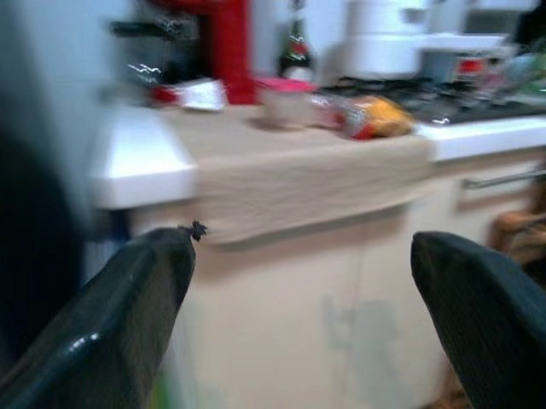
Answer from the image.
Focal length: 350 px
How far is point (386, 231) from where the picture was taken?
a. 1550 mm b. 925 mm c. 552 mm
c.
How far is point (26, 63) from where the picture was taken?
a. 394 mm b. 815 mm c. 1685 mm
b.
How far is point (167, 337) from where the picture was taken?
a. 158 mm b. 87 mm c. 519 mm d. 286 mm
b.
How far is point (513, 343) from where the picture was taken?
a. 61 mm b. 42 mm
a.
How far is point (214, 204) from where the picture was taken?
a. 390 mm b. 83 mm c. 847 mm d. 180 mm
a.
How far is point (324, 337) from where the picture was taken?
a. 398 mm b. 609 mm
b.
